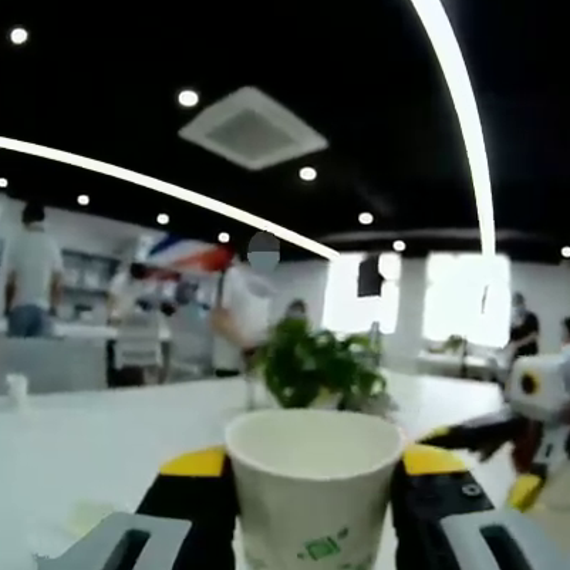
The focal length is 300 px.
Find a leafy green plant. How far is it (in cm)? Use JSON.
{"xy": [307, 367], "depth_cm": 72.4}
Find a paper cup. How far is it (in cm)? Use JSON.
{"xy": [320, 489], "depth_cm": 7.9}
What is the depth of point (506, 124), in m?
1.824
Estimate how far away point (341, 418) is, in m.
0.130
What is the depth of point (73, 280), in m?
3.689
